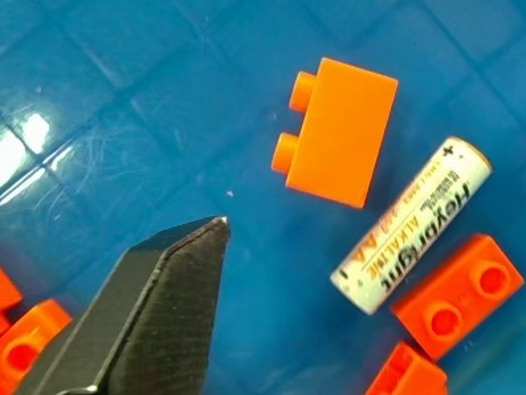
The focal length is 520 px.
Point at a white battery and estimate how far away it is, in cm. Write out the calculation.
Pixel: (456, 171)
Edge pixels: (348, 298), (475, 149)
Span in pixels = √((475 − 348)² + (298 − 149)²) = 196 px
Real span ≈ 5.2 cm
Depth = focal length × real span ÷ span in pixels = 520 × 5.2 ÷ 196 = 13.8 cm
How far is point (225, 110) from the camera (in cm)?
15.0
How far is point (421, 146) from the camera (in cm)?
15.5
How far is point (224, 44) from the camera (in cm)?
15.0
